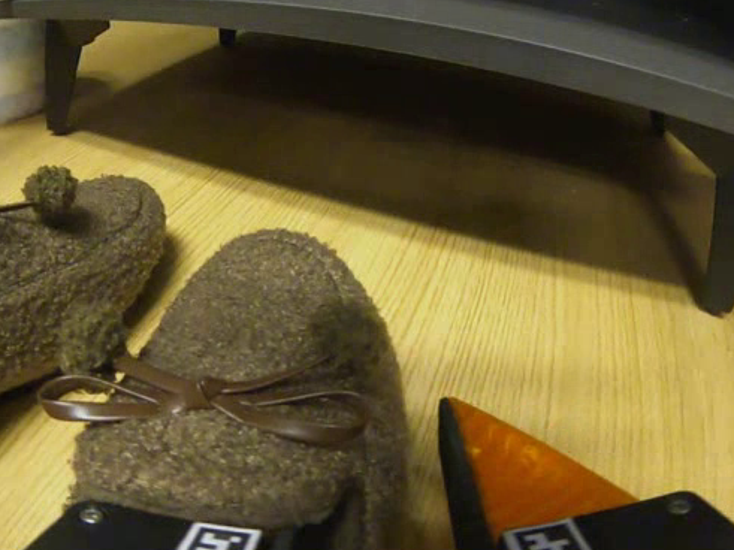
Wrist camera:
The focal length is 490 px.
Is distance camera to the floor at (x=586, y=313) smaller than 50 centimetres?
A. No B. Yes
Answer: B.
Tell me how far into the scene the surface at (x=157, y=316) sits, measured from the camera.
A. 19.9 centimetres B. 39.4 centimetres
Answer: A.
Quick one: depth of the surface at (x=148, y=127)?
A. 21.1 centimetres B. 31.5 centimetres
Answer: B.
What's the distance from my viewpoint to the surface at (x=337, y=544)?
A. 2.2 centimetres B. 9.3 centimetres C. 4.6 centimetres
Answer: B.
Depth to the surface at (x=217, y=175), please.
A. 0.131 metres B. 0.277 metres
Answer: B.
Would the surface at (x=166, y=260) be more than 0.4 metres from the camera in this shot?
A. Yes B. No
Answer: B.
